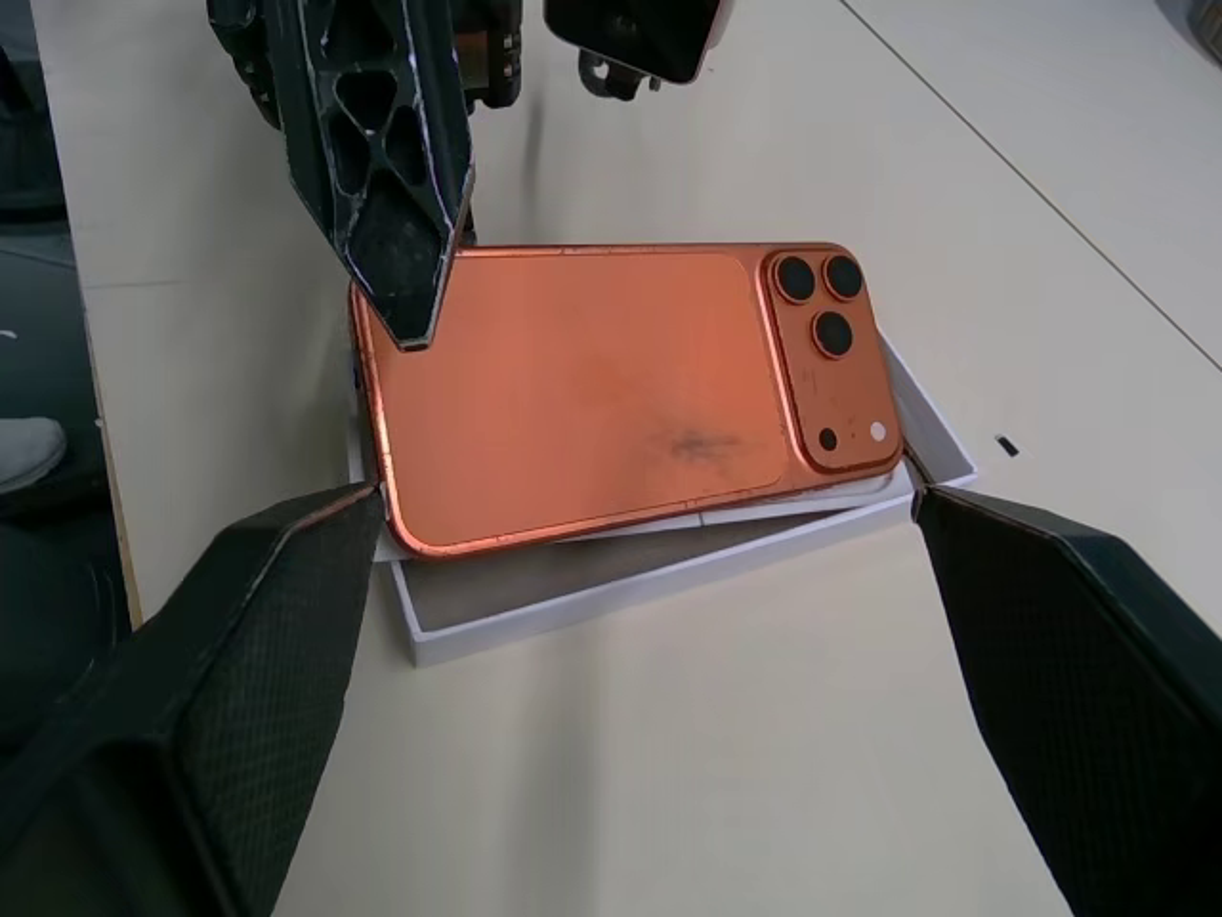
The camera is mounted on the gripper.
How broad is the orange phone?
=> around 76mm
In this picture, how far from the camera is the white box @ (489, 600)?
=> around 213mm
Quick one: depth of the orange phone?
=> around 201mm
